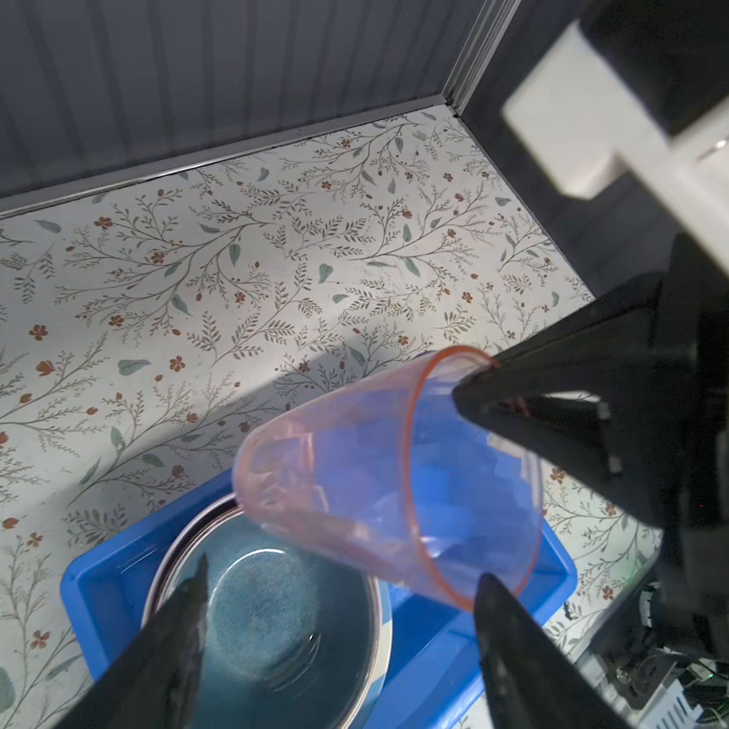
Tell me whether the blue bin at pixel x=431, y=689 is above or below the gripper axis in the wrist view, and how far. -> Down: 29.0 centimetres
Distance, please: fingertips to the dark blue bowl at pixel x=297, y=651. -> 25.8 centimetres
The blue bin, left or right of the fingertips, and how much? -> Right: 8.0 centimetres
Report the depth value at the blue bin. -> 34.0 centimetres
